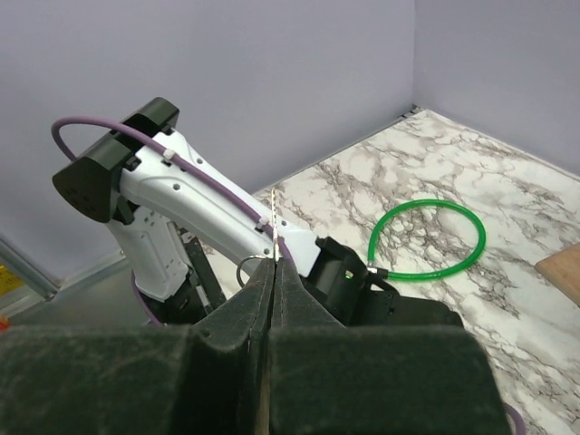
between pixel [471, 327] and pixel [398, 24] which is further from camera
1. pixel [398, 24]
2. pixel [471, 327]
1
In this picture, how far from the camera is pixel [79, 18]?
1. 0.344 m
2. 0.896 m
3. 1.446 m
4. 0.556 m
4
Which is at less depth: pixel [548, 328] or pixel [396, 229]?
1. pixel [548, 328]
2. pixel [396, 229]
1
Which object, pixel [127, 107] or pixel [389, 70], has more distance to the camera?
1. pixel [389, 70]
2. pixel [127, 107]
1
